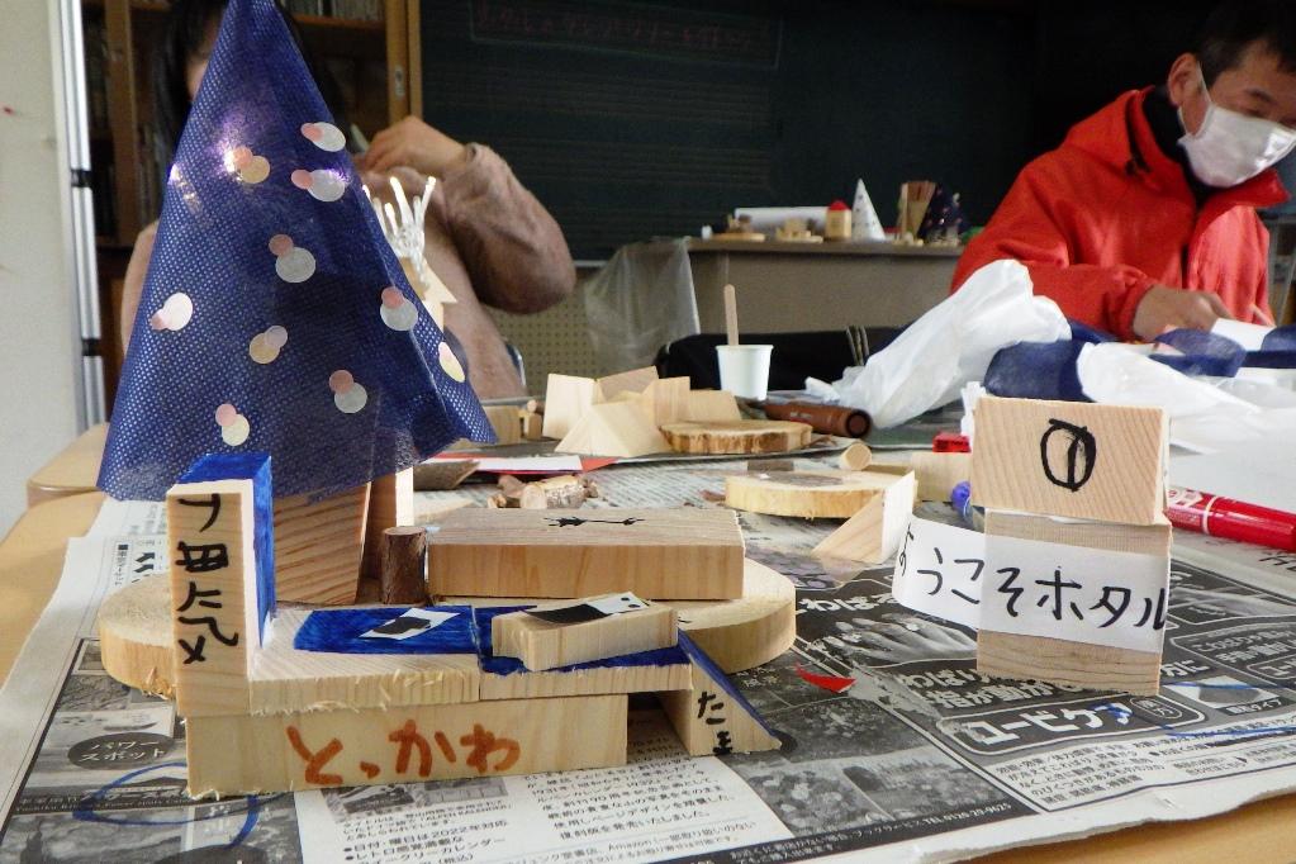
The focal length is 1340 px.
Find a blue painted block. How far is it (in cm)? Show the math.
Location: (260, 514)
Edges: (229, 454), (265, 637)
Size in the image = √((265 − 229)² + (637 − 454)²) = 187 px
Physical size ≈ 5.8 cm
Distance = focal length × physical size / size in the image = 1340 × 5.8 / 187 = 41.6 cm
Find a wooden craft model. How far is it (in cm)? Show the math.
Location: (385, 697)
Edges: (172, 625), (774, 744)
Size in the image = √((774 − 172)² + (744 − 625)²) = 614 px
Physical size ≈ 18.1 cm
Distance = focal length × physical size / size in the image = 1340 × 18.1 / 614 = 39.5 cm
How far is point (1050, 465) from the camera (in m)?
0.449
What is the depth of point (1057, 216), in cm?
139.3
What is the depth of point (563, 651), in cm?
39.7
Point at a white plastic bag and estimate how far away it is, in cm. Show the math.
Location: (953, 346)
Edges: (851, 406), (1044, 297)
Size in the image = √((1044 − 851)² + (406 − 297)²) = 222 px
Physical size ≈ 15.6 cm
Distance = focal length × physical size / size in the image = 1340 × 15.6 / 222 = 94.2 cm
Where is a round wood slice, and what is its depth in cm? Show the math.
Location: (706, 622)
Edges: (99, 637), (793, 617)
Size in the image = √((793 − 99)² + (637 − 617)²) = 694 px
Physical size ≈ 23.7 cm
Distance = focal length × physical size / size in the image = 1340 × 23.7 / 694 = 45.8 cm
